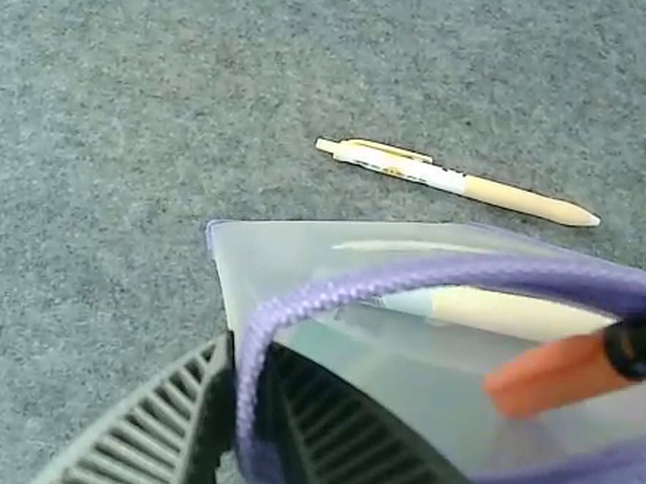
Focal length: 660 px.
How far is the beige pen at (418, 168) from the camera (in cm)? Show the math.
Actual span ≈ 14.5 cm
Endpoints: (317, 140), (598, 220)
Span in pixels = √((598 - 317)² + (220 - 140)²) = 292 px
Depth = focal length × actual span / span in pixels = 660 × 14.5 / 292 = 32.8 cm
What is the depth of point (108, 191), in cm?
31.7
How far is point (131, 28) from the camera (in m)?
0.359
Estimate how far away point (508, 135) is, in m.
0.347
